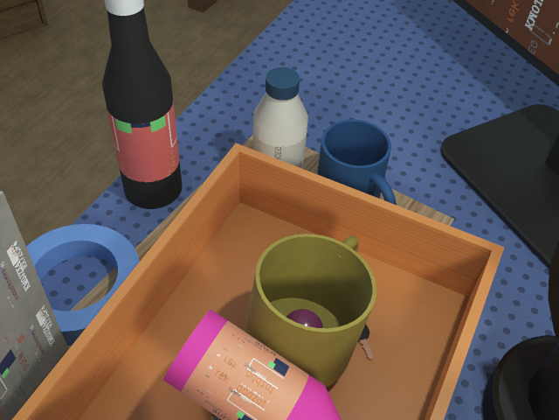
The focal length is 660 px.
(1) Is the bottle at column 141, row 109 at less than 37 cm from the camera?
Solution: No.
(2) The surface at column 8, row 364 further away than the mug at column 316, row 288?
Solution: No.
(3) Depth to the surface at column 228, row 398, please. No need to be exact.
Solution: 44 cm.
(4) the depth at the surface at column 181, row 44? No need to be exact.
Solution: 232 cm.
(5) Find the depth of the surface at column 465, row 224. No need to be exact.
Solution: 67 cm.
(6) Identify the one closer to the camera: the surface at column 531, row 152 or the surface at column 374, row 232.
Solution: The surface at column 374, row 232.
